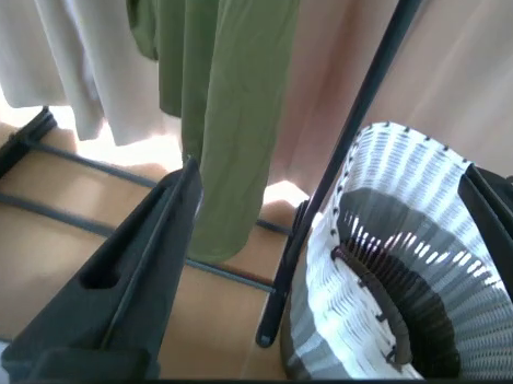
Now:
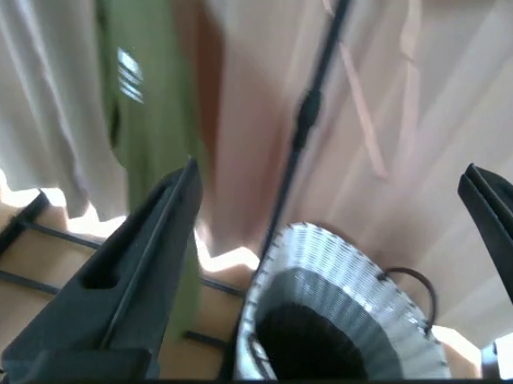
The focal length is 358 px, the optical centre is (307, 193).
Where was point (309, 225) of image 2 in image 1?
[393, 126]
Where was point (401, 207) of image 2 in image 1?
[511, 107]
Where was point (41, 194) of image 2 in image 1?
[46, 110]
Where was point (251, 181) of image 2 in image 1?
[311, 73]
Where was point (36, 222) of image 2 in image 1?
[41, 141]
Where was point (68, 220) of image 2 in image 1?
[78, 140]
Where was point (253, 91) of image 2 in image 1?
out of view
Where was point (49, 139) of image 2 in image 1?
[51, 20]
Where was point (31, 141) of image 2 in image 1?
[30, 36]
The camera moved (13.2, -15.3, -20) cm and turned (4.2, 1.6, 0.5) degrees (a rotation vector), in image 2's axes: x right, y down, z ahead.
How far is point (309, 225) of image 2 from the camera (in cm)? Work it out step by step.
In image 1: (393, 126)
Lens distortion: small
With the camera's turn undone = (393, 126) rotated by (-4.2, -1.6, -0.5) degrees = (381, 152)
Disparity in y = 152 - 225 = -73 px
Pixels from centre = 152 - 193 = -41 px
Depth = (focal length * move down - pixels from centre * move ahead) / disparity = (358 * (-15.3) - (-41) * (-20)) / (-73) = (-5477.4 - 820) / (-73) = -6297.4 / (-73) = 86.3 cm
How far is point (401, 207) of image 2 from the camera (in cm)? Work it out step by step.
In image 1: (511, 107)
Lens distortion: small
With the camera's turn undone = (511, 107) rotated by (-4.2, -1.6, -0.5) degrees = (494, 134)
Disparity in x = 494 - 401 = 93 px
Pixels from centre = 494 - 307 = 187 px
Depth = (focal length * move right - pixels from centre * move ahead) / disparity = (358 * 13.2 - 187 * (-20)) / 93 = (4725.6 - (-3740)) / 93 = 8465.6 / 93 = 91.0 cm
